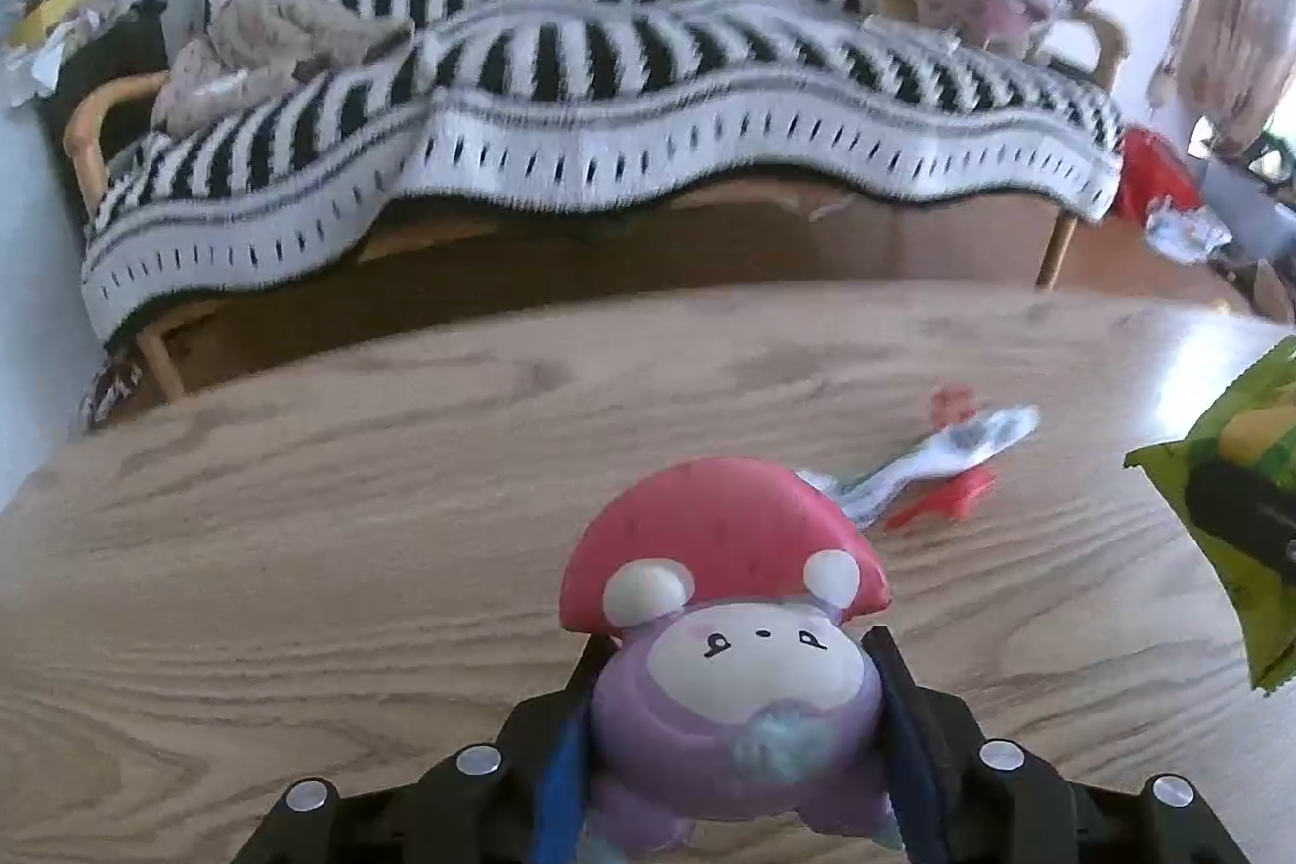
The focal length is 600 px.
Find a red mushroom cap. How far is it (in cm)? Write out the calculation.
Location: (717, 528)
Edges: (574, 552), (860, 534)
Apparent size = sqrt((860 - 574)^2 + (552 - 534)^2) = 287 px
Physical size: about 5.4 cm
Depth = focal length * physical size / apparent size = 600 * 5.4 / 287 = 11.3 cm
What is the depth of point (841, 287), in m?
0.283
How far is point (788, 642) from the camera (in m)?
0.097
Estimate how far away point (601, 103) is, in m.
0.555
